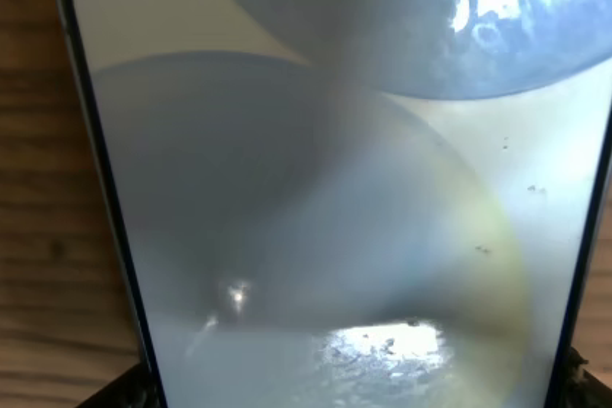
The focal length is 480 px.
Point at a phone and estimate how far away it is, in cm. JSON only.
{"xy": [356, 111], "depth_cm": 6.7}
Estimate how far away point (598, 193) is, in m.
0.07
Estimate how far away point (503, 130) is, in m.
0.07
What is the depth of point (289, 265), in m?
0.08
